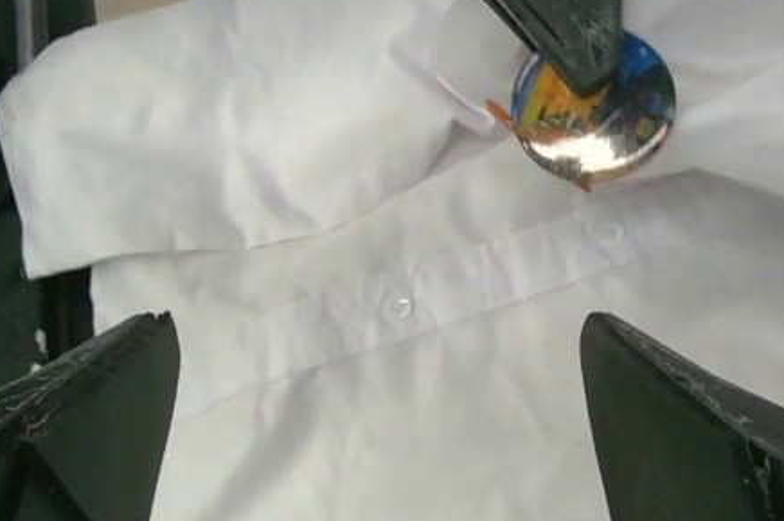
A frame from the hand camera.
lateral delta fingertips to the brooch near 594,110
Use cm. right 5.9
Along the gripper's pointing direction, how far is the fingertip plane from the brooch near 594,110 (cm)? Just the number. 8.0
